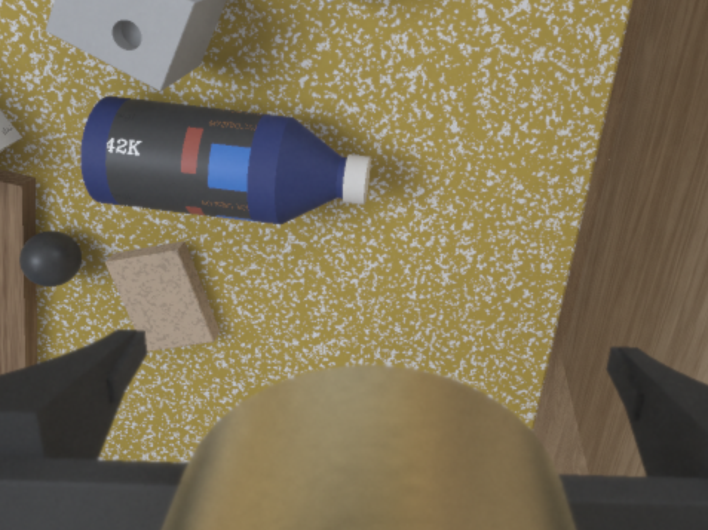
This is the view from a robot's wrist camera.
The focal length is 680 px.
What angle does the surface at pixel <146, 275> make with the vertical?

90°

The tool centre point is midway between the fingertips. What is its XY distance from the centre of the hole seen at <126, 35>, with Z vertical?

162 mm

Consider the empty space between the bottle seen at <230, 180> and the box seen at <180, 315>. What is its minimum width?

46 mm

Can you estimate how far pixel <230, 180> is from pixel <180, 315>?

156 mm

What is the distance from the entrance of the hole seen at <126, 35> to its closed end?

11 mm

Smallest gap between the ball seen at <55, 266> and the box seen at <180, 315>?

17 mm

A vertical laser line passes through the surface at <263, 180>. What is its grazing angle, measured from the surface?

79°

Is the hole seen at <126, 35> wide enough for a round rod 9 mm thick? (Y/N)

Y

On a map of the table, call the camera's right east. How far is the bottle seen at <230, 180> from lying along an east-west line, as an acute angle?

4°

